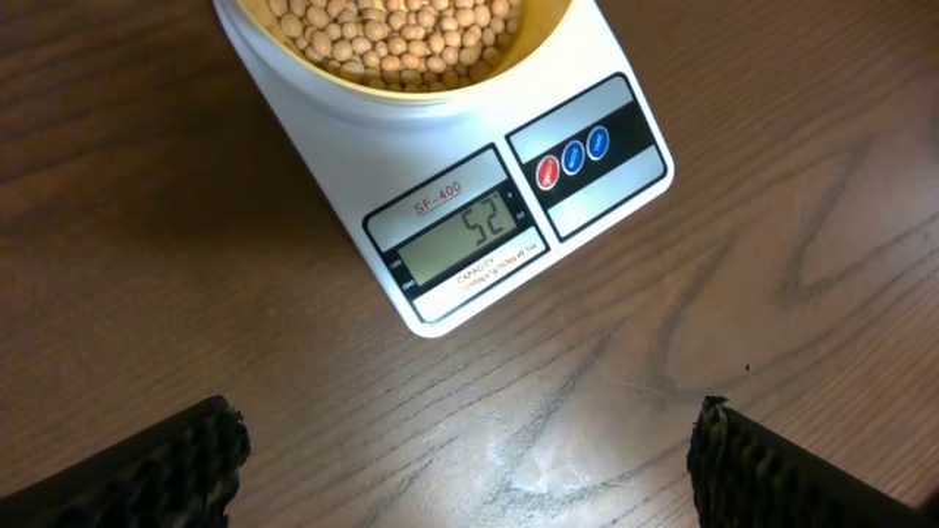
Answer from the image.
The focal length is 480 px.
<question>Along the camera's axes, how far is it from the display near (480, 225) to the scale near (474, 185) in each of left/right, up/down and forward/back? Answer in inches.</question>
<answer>Left: 0.1 in, then up: 0.7 in, then back: 0.1 in</answer>
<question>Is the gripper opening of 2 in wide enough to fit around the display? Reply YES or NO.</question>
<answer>YES</answer>
